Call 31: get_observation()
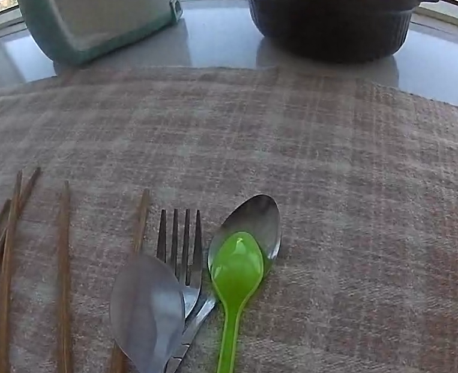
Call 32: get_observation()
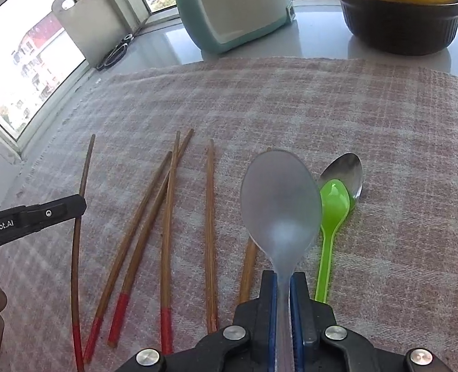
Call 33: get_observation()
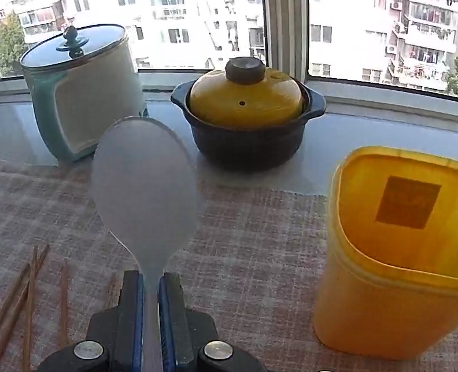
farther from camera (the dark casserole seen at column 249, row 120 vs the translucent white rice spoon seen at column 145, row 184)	the dark casserole
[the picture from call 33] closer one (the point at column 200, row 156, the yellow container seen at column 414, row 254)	the yellow container seen at column 414, row 254
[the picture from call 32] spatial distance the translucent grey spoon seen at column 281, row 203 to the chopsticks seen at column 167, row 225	12.1 cm
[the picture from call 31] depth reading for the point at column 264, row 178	22.1 cm
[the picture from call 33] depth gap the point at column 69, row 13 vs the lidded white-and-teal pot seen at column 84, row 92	14.8 cm
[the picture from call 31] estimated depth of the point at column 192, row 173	22.9 cm
